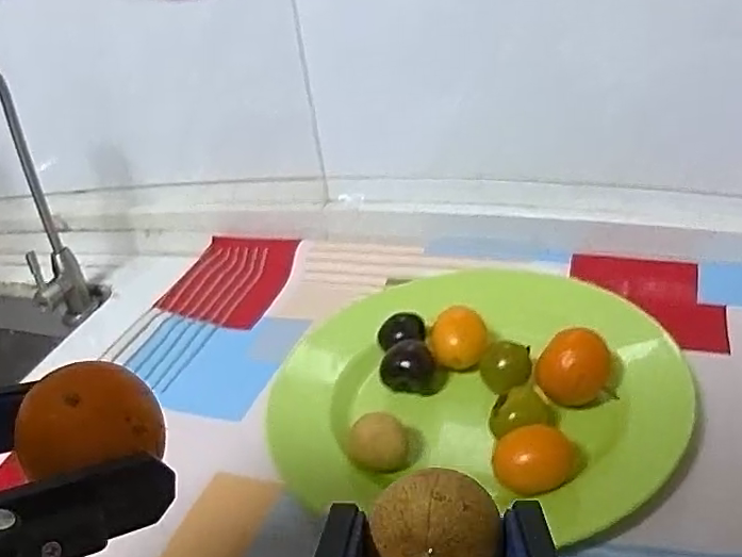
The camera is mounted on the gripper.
To approach the brown fruit at (432, 546) from the side facing the orange at (83, 412), do I come in from the left or right, in the camera view?
A) right
B) left
B
With only the camera's flash as light, would the small fruit at (532, 460) receive less flash light than the orange at (83, 412)?
A) yes
B) no
A
If they were matching objects, which would take up more pixels in this wrist-camera shot, the small fruit at (532, 460) or the brown fruit at (432, 546)?
A) the brown fruit
B) the small fruit
A
Two claims: the small fruit at (532, 460) is to the left of the orange at (83, 412), or the small fruit at (532, 460) is to the right of the orange at (83, 412), from the camera's view. Which direction appears in the false claim: left or right?
A) left
B) right
A
Splitting the image down the middle, would the right piece hold more or less of the green plate at (633, 437) than the left piece?
A) less
B) more
B
In top-left-origin pixel coordinates, is the y of the brown fruit at (432, 546) minus the y of the orange at (83, 412) negative or positive?
A) negative
B) positive
B
